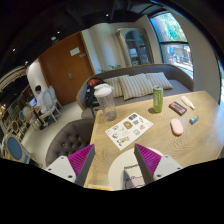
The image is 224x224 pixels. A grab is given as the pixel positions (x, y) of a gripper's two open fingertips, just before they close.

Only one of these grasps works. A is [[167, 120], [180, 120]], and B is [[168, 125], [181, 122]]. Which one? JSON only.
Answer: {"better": "B", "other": "slips"}

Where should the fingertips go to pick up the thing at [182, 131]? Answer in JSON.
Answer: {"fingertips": [[169, 130], [184, 128]]}

